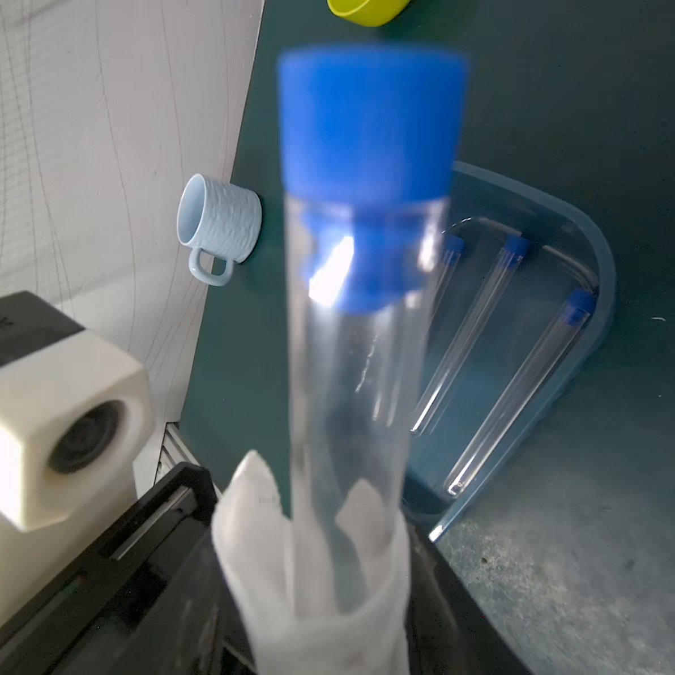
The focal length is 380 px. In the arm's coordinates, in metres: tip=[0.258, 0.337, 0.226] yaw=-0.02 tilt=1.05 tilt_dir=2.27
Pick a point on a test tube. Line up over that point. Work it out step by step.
Test tube: at (560, 333)
Going straight down, the gripper lands at: (582, 485)
Offset right in the picture ≈ 0.002 m
Offset up in the picture ≈ 0.086 m
Picture right, in the arm's axes = (cos(yaw), sin(yaw)) = (cos(-0.02), sin(-0.02)) = (1.000, -0.020)
Picture up, in the arm's axes = (-sin(yaw), cos(yaw)) = (0.020, 1.000)
Move = offset right × picture right + offset up × picture up = 0.002 × (1.000, -0.020) + 0.086 × (0.020, 1.000) = (0.004, 0.086) m
Target = tip + move = (0.258, 0.337) + (0.004, 0.086) = (0.262, 0.423) m
Length of the move = √(0.004² + 0.086²) = 0.086 m
Lined up before the move (within 0.02 m)? 0.086 ≥ 0.02, so no
